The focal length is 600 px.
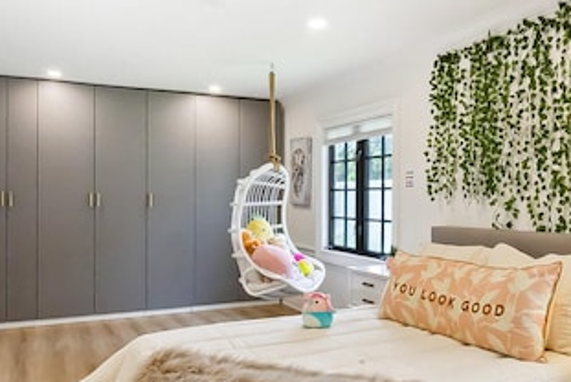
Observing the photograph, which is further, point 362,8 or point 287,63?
point 287,63

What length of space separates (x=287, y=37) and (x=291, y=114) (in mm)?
2408

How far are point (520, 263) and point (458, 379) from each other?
0.90 meters

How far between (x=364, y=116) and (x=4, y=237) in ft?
11.5

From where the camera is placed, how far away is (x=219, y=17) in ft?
12.7

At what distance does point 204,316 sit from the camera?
623 cm

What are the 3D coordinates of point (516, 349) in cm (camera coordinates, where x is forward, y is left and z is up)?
(238, -96, -66)

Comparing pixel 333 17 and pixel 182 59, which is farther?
pixel 182 59

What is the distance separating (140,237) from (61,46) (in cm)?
220

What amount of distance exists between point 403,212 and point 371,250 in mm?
904

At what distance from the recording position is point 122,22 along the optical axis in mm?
4073

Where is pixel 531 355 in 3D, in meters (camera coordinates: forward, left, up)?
(2.35, -1.01, -0.68)

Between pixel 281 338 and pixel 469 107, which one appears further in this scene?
pixel 469 107

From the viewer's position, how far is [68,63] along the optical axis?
5343 mm

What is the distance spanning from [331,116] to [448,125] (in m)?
1.86

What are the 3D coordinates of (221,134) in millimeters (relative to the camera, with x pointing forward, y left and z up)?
(6656, 662, 587)

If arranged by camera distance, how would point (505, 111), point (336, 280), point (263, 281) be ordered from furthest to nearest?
point (336, 280)
point (263, 281)
point (505, 111)

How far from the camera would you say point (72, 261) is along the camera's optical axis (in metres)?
6.11

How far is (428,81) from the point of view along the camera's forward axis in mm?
4144

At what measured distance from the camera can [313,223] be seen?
6087 mm

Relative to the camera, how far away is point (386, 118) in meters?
4.79

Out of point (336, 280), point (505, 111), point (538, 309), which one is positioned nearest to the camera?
point (538, 309)

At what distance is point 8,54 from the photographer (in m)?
5.07
